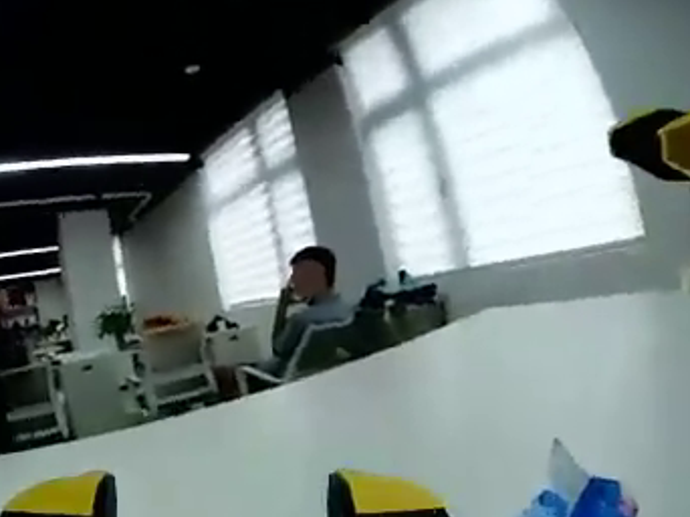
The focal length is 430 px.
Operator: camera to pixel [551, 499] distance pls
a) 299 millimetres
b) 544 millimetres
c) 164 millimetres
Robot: a
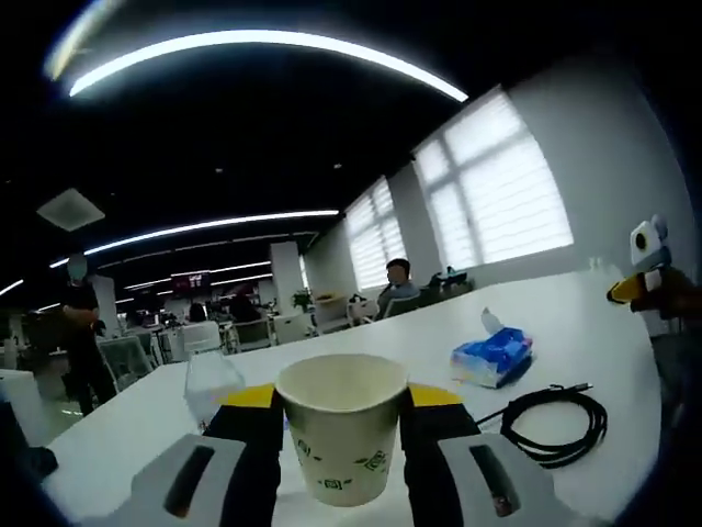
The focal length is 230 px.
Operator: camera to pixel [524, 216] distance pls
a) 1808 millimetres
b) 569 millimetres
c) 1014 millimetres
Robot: a
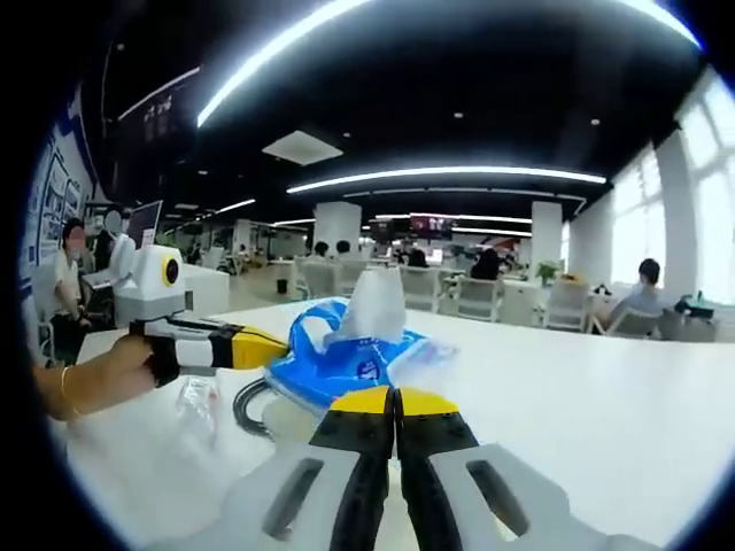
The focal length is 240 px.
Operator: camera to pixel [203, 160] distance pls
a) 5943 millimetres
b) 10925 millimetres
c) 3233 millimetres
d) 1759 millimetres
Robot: c
